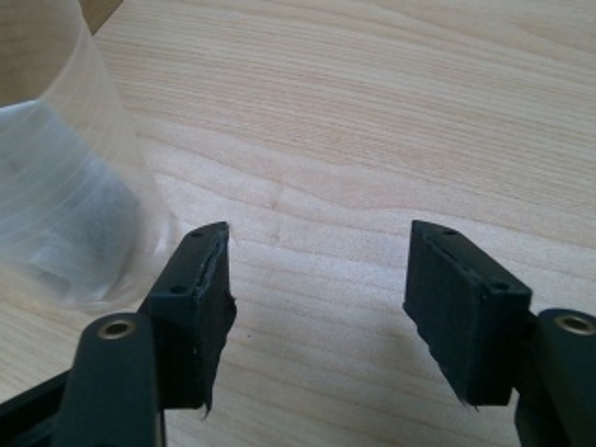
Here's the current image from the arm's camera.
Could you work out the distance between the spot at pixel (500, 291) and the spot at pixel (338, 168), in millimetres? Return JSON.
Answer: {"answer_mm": 87}
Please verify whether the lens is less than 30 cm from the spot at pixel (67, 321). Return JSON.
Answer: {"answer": true}
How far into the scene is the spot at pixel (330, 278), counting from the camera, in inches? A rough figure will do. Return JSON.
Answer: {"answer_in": 5}
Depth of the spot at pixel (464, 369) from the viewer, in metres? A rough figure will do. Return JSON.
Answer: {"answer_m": 0.07}
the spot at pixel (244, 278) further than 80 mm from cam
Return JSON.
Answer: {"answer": true}
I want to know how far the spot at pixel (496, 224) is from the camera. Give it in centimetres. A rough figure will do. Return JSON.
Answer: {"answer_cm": 13}
